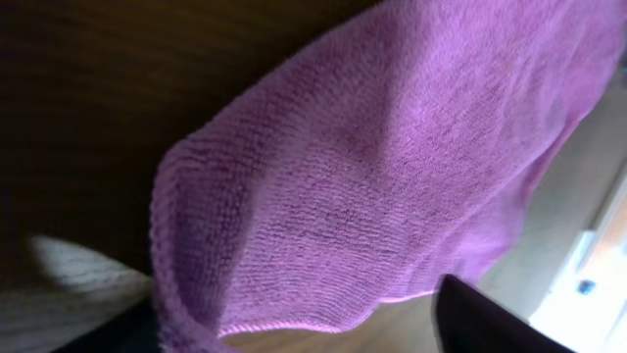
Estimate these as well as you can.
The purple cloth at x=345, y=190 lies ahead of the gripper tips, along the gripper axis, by 3.2 centimetres.
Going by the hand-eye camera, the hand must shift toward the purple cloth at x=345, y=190 up.
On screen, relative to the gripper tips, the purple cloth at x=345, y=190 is higher.
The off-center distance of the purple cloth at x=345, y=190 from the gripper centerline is 1.2 centimetres to the right.
